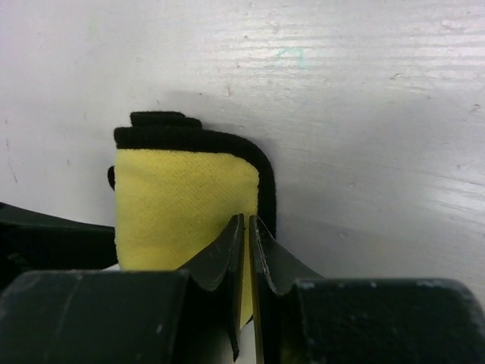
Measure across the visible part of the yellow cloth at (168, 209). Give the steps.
Real size ≈ 6.8 cm
Opposite edges: (116, 209), (257, 209)
Apparent size = 257 - 116 = 141 px
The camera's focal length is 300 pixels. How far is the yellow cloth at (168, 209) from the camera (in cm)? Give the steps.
Distance from the camera = focal length * real size / apparent size = 300 * 6.8 / 141 = 14.5 cm
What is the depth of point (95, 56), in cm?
19.5
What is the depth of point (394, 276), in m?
0.136
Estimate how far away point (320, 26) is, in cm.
12.5
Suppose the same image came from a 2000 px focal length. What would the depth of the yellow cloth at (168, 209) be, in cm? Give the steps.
Distance from the camera = focal length * real size / apparent size = 2000 * 6.8 / 141 = 96.5 cm
